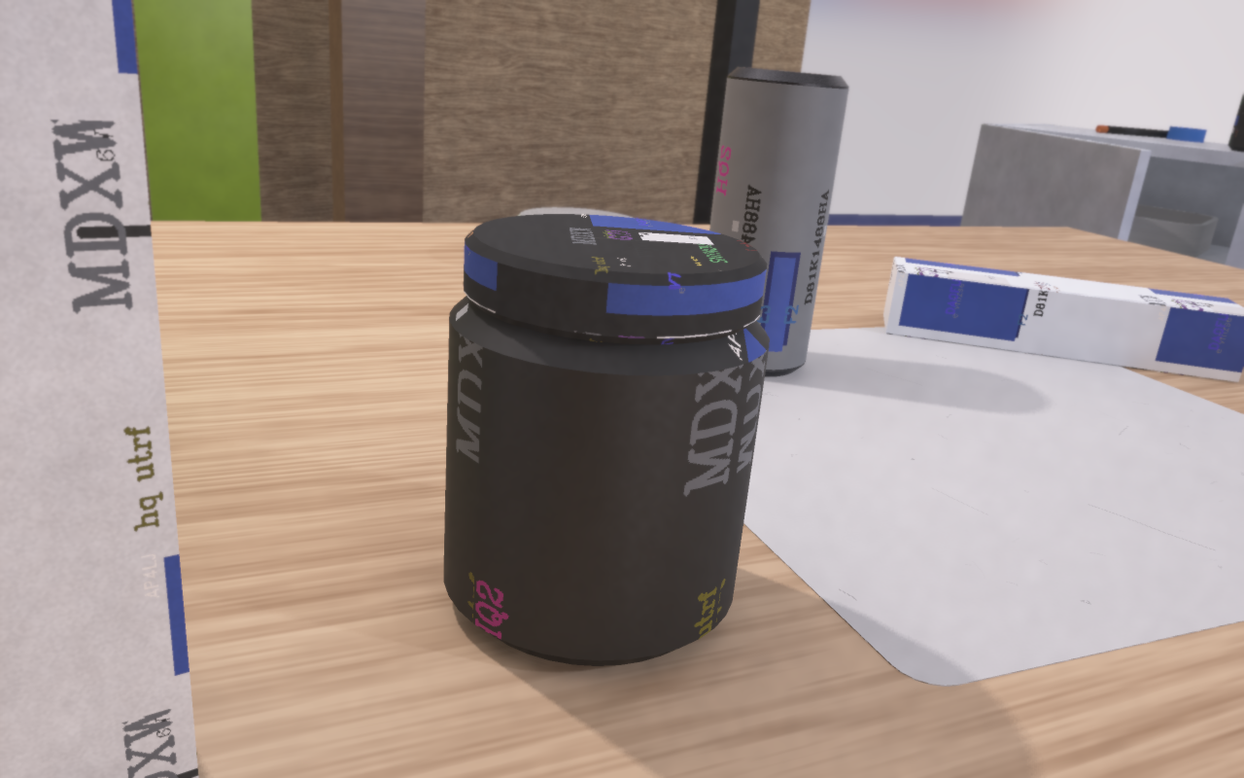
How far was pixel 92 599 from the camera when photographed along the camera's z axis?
0.481ft

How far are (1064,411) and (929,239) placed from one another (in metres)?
0.456

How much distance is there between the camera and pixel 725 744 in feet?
0.652

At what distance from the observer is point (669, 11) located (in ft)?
14.016

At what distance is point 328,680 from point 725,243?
0.136m

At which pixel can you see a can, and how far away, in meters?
(780, 191), 0.400 meters

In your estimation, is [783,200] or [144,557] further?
[783,200]

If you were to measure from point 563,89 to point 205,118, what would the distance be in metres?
2.421

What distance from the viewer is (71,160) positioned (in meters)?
0.126

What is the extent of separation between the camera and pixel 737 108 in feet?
1.314

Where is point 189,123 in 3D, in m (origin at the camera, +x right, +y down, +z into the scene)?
(-0.768, -0.471, 1.656)

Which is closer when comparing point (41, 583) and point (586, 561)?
point (41, 583)

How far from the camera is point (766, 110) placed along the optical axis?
391 millimetres

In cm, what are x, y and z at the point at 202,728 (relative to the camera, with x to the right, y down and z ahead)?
(-8.5, 6.9, 19.0)

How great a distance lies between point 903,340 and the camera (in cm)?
51.4

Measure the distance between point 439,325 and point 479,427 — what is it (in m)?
0.273

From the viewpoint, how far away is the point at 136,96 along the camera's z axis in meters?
0.128

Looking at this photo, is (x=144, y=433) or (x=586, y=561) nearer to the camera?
(x=144, y=433)

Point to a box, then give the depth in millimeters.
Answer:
(1067, 318), 499 millimeters
